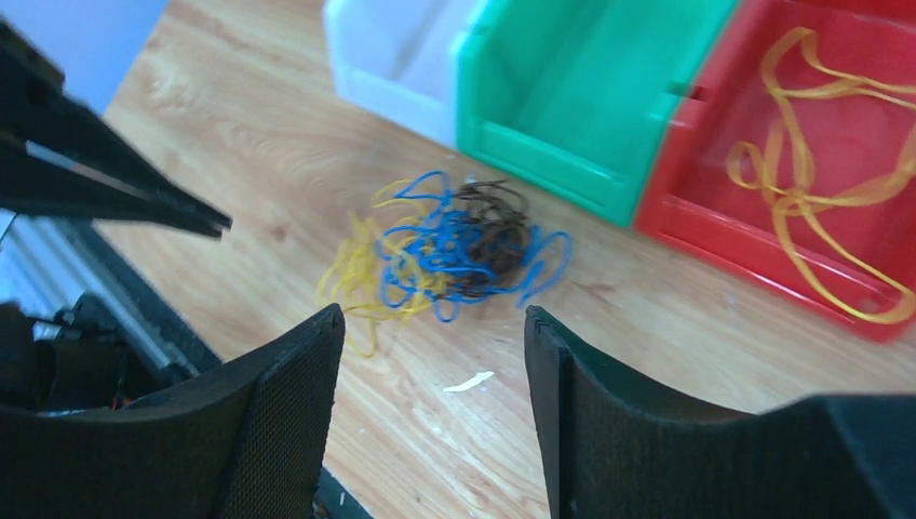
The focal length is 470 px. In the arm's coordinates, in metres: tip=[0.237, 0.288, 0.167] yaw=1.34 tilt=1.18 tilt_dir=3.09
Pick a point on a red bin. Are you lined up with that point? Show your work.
Red bin: pixel (711, 215)
Spot straight below the gripper: (540, 352)
Gap right in the picture ≈ 0.097 m
Gap up in the picture ≈ 0.059 m
Picture right, in the arm's axes = (cos(yaw), sin(yaw)) = (cos(1.34), sin(1.34)) = (0.229, 0.973)
Picture up, in the arm's axes = (-sin(yaw), cos(yaw)) = (-0.973, 0.229)
Move = gap right * picture right + gap up * picture up = 0.097 * (0.229, 0.973) + 0.059 * (-0.973, 0.229) = (-0.035, 0.108) m
Goal = tip + move = (0.237, 0.288) + (-0.035, 0.108) = (0.202, 0.396) m
Distance to move = sqrt((-0.035)^2 + 0.108^2) = 0.114 m
Lined up (within 0.02 m)? 0.114 >= 0.02, so no
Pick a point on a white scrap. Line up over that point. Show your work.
White scrap: pixel (482, 375)
Spot straight below the gripper: (540, 352)
Gap right in the picture ≈ -0.039 m
Gap up in the picture ≈ -0.013 m
Picture right, in the arm's axes = (cos(yaw), sin(yaw)) = (cos(1.34), sin(1.34)) = (0.229, 0.973)
Picture up, in the arm's axes = (-sin(yaw), cos(yaw)) = (-0.973, 0.229)
Move = gap right * picture right + gap up * picture up = -0.039 * (0.229, 0.973) + (-0.013) * (-0.973, 0.229) = (0.004, -0.041) m
Goal = tip + move = (0.237, 0.288) + (0.004, -0.041) = (0.241, 0.247) m
Distance to move = sqrt(0.004^2 + (-0.041)^2) = 0.041 m
Lined up before the move (within 0.02 m)? 0.041 >= 0.02, so no
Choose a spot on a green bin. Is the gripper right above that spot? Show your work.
Green bin: pixel (577, 69)
Spot straight below the gripper: (540, 352)
Gap right in the picture ≈ 0.036 m
Gap up in the picture ≈ 0.188 m
Picture right, in the arm's axes = (cos(yaw), sin(yaw)) = (cos(1.34), sin(1.34)) = (0.229, 0.973)
Picture up, in the arm's axes = (-sin(yaw), cos(yaw)) = (-0.973, 0.229)
Move = gap right * picture right + gap up * picture up = 0.036 * (0.229, 0.973) + 0.188 * (-0.973, 0.229) = (-0.175, 0.078) m
Goal = tip + move = (0.237, 0.288) + (-0.175, 0.078) = (0.062, 0.366) m
Distance to move = sqrt((-0.175)^2 + 0.078^2) = 0.192 m
Lined up (within 0.02 m)? 0.192 >= 0.02, so no
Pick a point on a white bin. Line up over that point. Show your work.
White bin: pixel (395, 38)
Spot straight below the gripper: (540, 352)
Gap right in the picture ≈ -0.098 m
Gap up in the picture ≈ 0.244 m
Picture right, in the arm's axes = (cos(yaw), sin(yaw)) = (cos(1.34), sin(1.34)) = (0.229, 0.973)
Picture up, in the arm's axes = (-sin(yaw), cos(yaw)) = (-0.973, 0.229)
Move = gap right * picture right + gap up * picture up = -0.098 * (0.229, 0.973) + 0.244 * (-0.973, 0.229) = (-0.260, -0.039) m
Goal = tip + move = (0.237, 0.288) + (-0.260, -0.039) = (-0.023, 0.249) m
Distance to move = sqrt((-0.260)^2 + (-0.039)^2) = 0.263 m
Lined up before the move (within 0.02 m)? 0.263 >= 0.02, so no
